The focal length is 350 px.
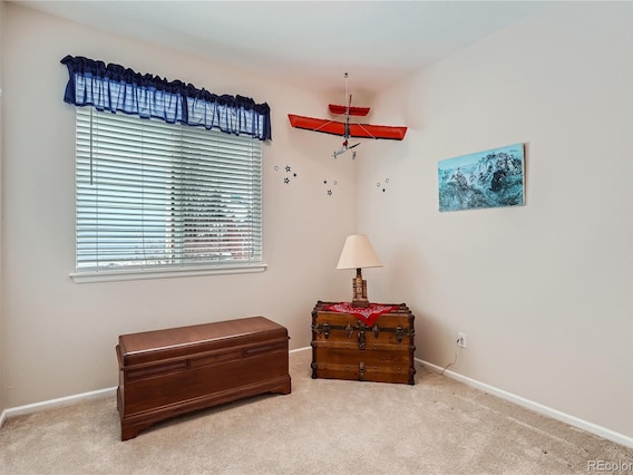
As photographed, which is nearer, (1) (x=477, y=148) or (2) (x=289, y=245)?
(1) (x=477, y=148)

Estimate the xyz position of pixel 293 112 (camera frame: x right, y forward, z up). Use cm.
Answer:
(-23, 348, 125)

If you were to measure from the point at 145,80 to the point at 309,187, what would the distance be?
171cm

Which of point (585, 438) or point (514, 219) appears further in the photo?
point (514, 219)

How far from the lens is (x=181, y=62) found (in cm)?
285

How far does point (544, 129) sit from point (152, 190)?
286 centimetres

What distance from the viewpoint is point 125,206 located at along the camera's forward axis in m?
2.60

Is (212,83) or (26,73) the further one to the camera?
(212,83)

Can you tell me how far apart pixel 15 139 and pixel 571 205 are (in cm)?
362

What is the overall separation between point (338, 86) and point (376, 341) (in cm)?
249

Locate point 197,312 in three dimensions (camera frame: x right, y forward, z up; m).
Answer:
(-1.01, 2.92, -0.64)

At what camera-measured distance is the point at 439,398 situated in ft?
8.46

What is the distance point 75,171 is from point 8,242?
2.04 ft

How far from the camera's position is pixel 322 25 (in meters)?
2.50

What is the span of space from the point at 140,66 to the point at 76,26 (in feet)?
1.49

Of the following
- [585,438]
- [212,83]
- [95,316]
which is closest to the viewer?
[585,438]

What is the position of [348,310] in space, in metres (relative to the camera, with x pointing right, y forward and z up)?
(0.26, 2.96, -0.62)

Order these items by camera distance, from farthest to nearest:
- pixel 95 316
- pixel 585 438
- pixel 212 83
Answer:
pixel 212 83, pixel 95 316, pixel 585 438

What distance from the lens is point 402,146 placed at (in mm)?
3394

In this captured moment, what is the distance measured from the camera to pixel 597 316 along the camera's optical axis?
2166 millimetres

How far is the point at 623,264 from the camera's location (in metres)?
2.07

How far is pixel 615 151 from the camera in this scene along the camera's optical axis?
2.09 metres

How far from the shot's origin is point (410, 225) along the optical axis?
10.9 ft
